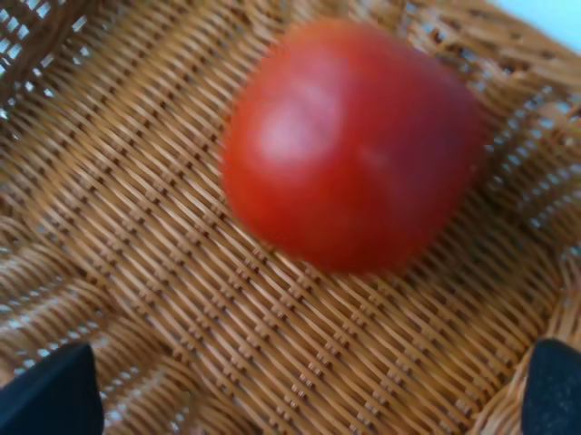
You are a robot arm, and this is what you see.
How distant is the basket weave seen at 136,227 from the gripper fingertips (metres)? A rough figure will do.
0.13 metres away.
